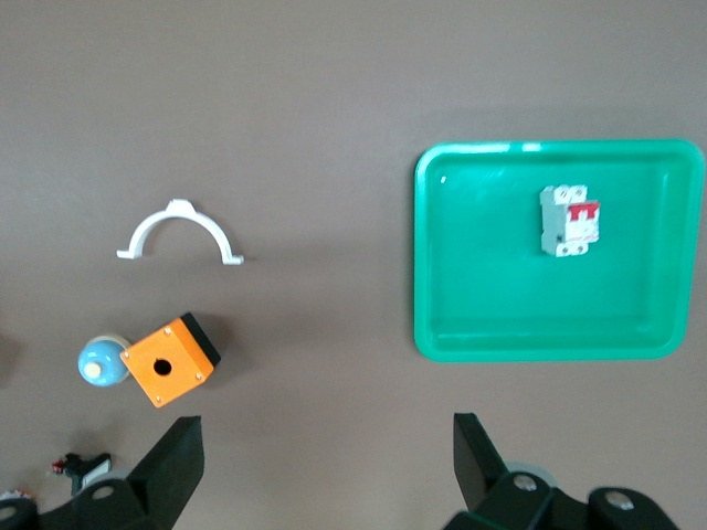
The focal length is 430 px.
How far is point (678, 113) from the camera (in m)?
0.501
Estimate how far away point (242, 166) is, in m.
0.516
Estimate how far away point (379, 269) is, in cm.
53.7
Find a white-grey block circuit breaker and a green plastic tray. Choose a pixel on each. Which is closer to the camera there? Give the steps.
White-grey block circuit breaker: pixel (570, 215), depth: about 45.4 cm
Green plastic tray: pixel (497, 298), depth: about 54.1 cm
Depths: 45.4 < 54.1
Answer: white-grey block circuit breaker
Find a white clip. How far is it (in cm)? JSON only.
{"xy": [180, 209], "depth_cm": 51.2}
